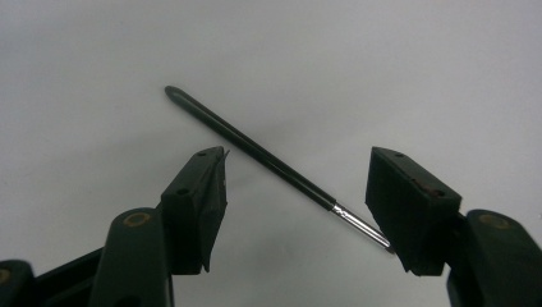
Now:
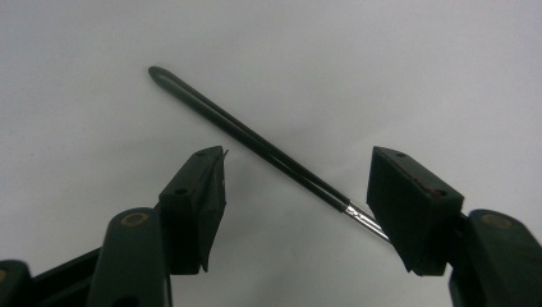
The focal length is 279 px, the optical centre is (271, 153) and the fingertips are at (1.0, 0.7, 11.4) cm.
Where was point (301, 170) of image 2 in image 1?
[292, 172]
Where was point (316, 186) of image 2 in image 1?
[306, 187]
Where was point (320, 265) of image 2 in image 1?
[311, 261]
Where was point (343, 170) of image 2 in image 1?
[331, 170]
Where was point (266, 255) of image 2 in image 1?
[263, 252]
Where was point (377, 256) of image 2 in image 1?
[364, 253]
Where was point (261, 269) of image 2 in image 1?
[259, 266]
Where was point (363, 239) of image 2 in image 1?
[349, 236]
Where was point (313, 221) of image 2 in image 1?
[305, 220]
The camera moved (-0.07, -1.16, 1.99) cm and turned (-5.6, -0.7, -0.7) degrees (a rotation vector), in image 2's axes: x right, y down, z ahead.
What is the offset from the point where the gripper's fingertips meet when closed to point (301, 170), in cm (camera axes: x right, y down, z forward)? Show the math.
Same point in image 1: (292, 172)
Lens distortion: small
Without the rotation = (292, 172) rotated by (5.6, 0.7, 0.7) degrees = (295, 145)
Disparity in y = 145 − 170 = -25 px
Pixels from centre = 145 − 153 = -8 px
Depth = (focal length × move down − pixels from centre × move ahead) / disparity = (279 × (-1.16) − (-8) × 1.99) / (-25) = (-323.64 − (-15.92)) / (-25) = -307.72 / (-25) = 12.3 cm
Right of the camera = (x − centre x) × depth / focal length = (301 − 271) × 12.3 / 279 = 1.3 cm
Down from the camera = (y − centre y) × depth / focal length = (170 − 153) × 12.3 / 279 = 0.7 cm
Offset = (right, down, depth) − fingertips = (1.3, 0.7, 12.3) − (1.0, 0.7, 11.4) = (0.3, 0.0, 0.9) cm
Between the fingers? maybe
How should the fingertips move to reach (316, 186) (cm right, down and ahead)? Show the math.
Same point in image 1: (306, 187)
Lens distortion: small
Without the rotation = (306, 187) rotated by (5.6, 0.7, 0.7) degrees = (309, 160)
Disparity in y = 160 − 186 = -26 px
Pixels from centre = 160 − 153 = 7 px
Depth = (focal length × move down − pixels from centre × move ahead) / disparity = (279 × (-1.16) − 7 × 1.99) / (-26) = (-323.64 − 13.93) / (-26) = -337.57 / (-26) = 13.0 cm
Right of the camera = (x − centre x) × depth / focal length = (316 − 271) × 13.0 / 279 = 2.1 cm
Down from the camera = (y − centre y) × depth / focal length = (186 − 153) × 13.0 / 279 = 1.5 cm
Offset = (right, down, depth) − fingertips = (2.1, 1.5, 13.0) − (1.0, 0.7, 11.4) = (1.1, 0.8, 1.6) cm
Between the fingers? maybe
